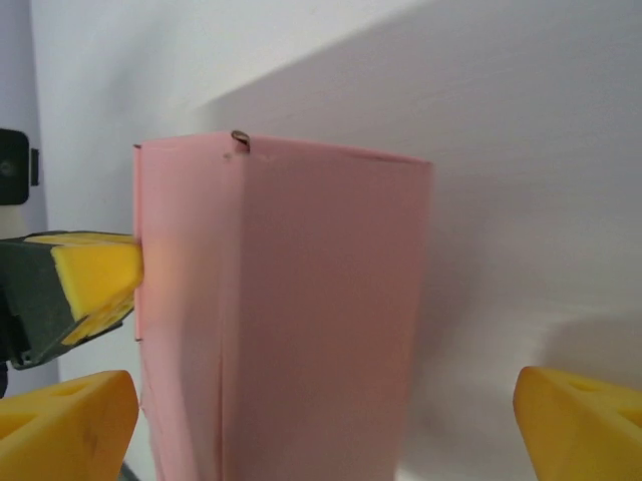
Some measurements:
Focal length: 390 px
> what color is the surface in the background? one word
White
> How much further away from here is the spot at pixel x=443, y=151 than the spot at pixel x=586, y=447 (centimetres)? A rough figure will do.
4
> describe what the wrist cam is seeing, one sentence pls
A pink box-like object sits in front of a plain whitish surface, with a black and yellow part touching its left side and yellow gripper fingertips at the lower left and right edges.
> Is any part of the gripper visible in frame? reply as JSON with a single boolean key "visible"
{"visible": true}
